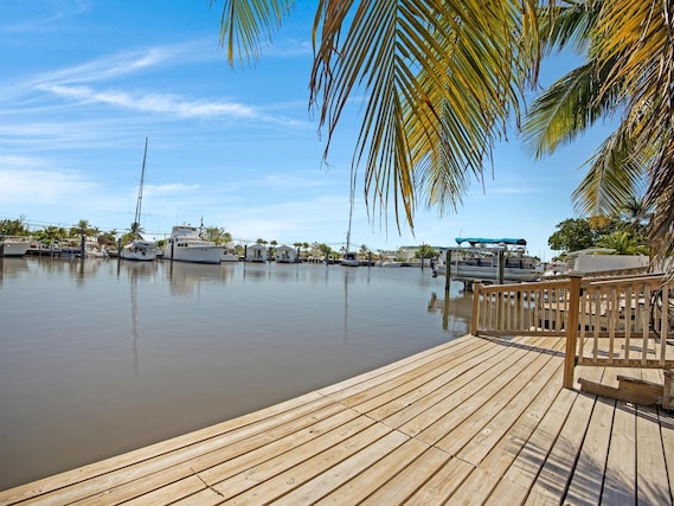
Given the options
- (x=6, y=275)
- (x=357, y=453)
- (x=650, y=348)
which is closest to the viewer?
(x=357, y=453)

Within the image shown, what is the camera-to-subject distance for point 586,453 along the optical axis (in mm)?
2424

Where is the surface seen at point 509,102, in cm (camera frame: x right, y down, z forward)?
(55, -48, 116)

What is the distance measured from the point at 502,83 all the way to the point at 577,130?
5.53 metres

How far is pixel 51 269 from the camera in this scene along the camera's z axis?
23.7 meters

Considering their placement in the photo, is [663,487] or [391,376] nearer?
[663,487]

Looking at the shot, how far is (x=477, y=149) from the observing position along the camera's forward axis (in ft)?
3.98

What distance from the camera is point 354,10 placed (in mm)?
968

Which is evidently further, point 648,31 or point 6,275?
point 6,275

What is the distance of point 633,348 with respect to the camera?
5.12 metres

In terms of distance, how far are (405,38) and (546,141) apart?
5539 millimetres

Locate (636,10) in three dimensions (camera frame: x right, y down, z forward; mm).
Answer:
(1081, -878, 1332)

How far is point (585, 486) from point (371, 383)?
1.92m

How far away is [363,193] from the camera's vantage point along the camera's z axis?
1.01m

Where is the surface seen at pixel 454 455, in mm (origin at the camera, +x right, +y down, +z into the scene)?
(754, 1307, 2334)

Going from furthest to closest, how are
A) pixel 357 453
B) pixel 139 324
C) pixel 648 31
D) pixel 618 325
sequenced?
pixel 139 324 → pixel 618 325 → pixel 357 453 → pixel 648 31

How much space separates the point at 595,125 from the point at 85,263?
1532 inches

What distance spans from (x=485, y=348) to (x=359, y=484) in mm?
3919

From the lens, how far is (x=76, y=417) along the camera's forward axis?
13.1ft

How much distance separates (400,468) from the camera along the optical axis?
7.13 ft

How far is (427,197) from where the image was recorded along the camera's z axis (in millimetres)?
1745

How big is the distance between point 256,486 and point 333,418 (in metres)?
0.97

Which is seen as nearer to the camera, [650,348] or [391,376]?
[391,376]
